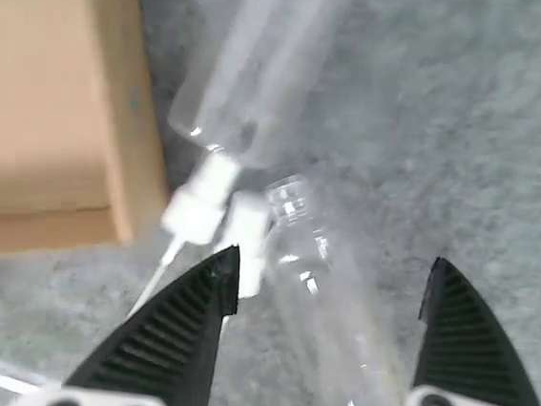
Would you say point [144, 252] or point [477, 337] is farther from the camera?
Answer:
point [144, 252]
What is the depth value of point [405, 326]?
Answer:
211 mm
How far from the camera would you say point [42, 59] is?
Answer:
176 mm
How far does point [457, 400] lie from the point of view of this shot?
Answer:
74 mm
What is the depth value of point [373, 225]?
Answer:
197 mm
